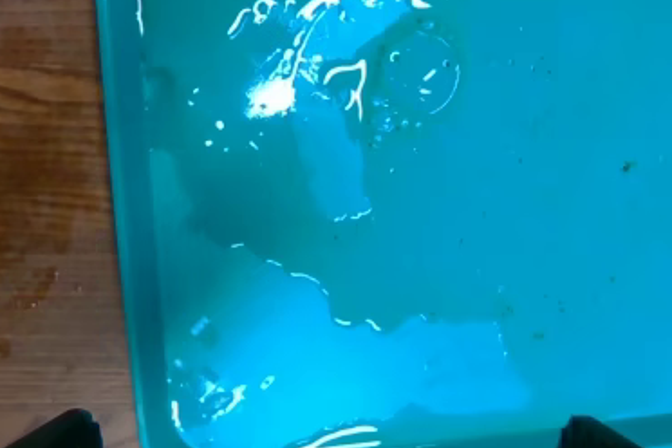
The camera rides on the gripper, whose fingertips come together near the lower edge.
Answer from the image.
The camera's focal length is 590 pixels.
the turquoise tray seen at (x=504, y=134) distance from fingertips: 220 mm
